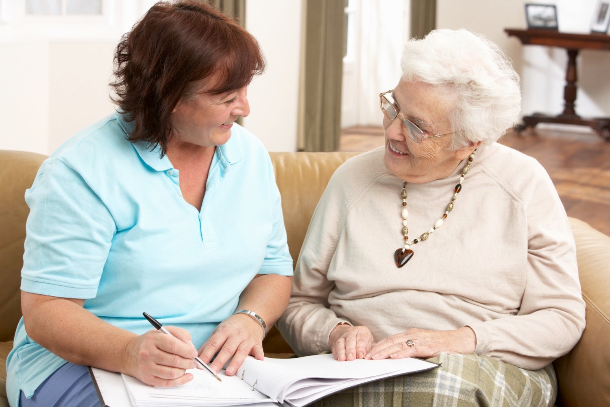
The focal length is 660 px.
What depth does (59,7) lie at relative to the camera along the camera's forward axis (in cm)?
351

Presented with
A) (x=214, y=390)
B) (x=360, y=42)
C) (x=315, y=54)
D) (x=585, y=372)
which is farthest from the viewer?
(x=360, y=42)

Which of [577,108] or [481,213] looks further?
[577,108]

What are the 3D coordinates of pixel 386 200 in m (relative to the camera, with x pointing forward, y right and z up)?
(1.63, 0.20, 0.01)

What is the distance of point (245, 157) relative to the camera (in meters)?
1.52

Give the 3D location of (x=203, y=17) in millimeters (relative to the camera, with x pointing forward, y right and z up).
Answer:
(1292, -199, 363)

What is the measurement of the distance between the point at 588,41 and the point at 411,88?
6146mm

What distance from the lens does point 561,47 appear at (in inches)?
278

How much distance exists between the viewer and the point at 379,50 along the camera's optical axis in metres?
7.64

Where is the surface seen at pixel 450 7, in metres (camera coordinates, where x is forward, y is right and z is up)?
(8.06, 1.78, 2.40)

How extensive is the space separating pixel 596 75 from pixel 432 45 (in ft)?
22.2

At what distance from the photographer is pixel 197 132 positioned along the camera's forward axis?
4.40 feet

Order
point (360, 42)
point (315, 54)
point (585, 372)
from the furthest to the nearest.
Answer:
point (360, 42) > point (315, 54) > point (585, 372)

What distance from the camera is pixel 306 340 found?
1.57 metres

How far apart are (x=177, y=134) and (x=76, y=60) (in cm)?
229

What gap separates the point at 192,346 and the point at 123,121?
504mm

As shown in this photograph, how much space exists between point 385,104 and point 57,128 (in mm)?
2419

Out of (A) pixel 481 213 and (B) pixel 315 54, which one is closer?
(A) pixel 481 213

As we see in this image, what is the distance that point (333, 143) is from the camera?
18.8ft

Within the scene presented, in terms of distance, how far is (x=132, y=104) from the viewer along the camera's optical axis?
1305 mm

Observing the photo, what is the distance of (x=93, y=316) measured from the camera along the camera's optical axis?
1.24 metres

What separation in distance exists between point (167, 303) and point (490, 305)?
75 centimetres

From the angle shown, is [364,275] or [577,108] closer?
[364,275]
